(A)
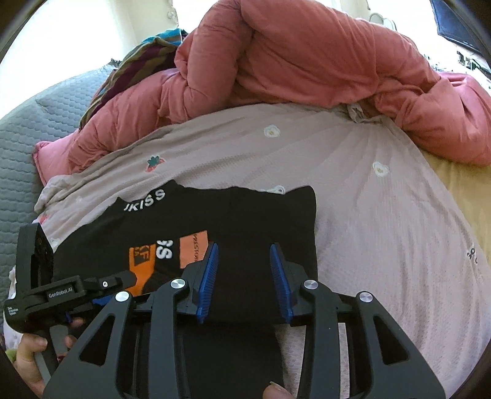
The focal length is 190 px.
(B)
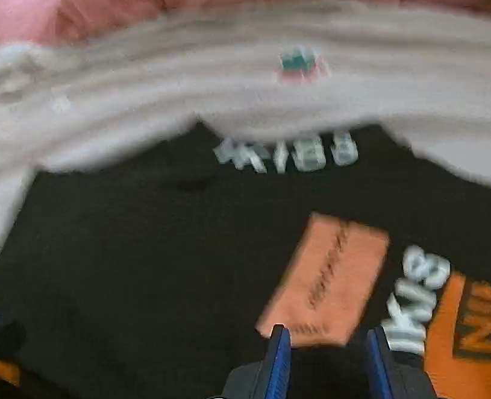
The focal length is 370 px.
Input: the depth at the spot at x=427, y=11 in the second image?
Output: 34.0 centimeters
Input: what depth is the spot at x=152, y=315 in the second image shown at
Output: 17.0 centimeters
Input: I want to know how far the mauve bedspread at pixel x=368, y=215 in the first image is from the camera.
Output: 20.1 centimeters
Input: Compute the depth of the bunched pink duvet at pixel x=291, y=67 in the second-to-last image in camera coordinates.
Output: 34.4 centimeters
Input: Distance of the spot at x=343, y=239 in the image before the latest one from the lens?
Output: 19.0 centimeters
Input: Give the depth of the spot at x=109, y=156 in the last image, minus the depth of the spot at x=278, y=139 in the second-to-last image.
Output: -6.4 centimeters
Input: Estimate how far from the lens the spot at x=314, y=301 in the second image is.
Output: 15.8 centimeters
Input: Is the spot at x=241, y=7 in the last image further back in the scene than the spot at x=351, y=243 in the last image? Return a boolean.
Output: true
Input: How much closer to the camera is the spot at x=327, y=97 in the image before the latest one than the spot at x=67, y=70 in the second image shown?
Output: 11.8 centimeters
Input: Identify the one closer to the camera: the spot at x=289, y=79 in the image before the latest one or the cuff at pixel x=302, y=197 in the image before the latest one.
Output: the cuff at pixel x=302, y=197 in the image before the latest one
